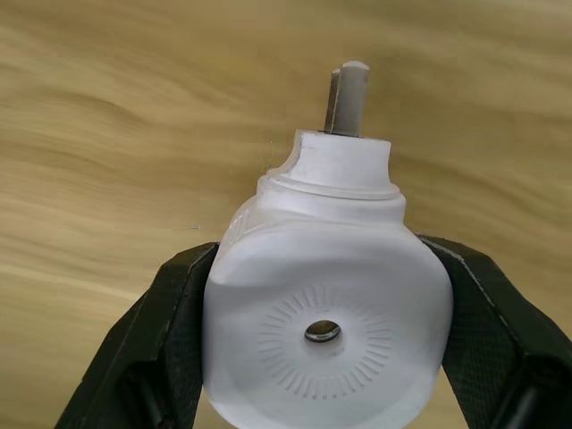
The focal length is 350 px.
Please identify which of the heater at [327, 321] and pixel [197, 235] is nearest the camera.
the heater at [327, 321]
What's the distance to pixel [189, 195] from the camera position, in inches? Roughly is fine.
5 in
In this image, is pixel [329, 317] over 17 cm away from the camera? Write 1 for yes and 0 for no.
0
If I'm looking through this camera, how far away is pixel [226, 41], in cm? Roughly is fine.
12 cm
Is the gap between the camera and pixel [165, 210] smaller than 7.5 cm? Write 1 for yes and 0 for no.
0
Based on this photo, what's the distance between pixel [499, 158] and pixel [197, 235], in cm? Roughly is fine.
11 cm
